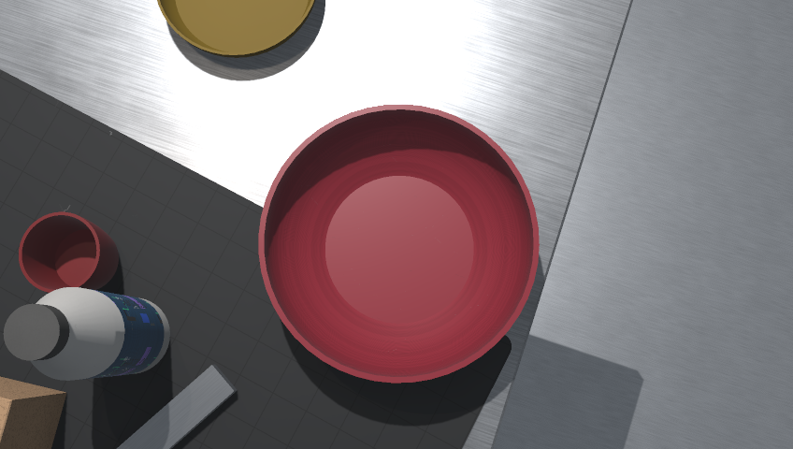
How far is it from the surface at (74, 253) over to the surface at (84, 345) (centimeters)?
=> Approx. 16 centimetres
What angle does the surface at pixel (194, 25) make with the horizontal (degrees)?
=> Approx. 0°
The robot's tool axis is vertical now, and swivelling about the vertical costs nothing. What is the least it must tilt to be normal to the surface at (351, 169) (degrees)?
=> Approx. 35°
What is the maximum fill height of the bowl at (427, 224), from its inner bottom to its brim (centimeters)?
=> Approx. 5 centimetres
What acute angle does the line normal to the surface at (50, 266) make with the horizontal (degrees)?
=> Approx. 8°
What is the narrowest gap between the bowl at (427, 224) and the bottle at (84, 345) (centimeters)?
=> Approx. 8 centimetres
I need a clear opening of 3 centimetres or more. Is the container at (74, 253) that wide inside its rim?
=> Yes
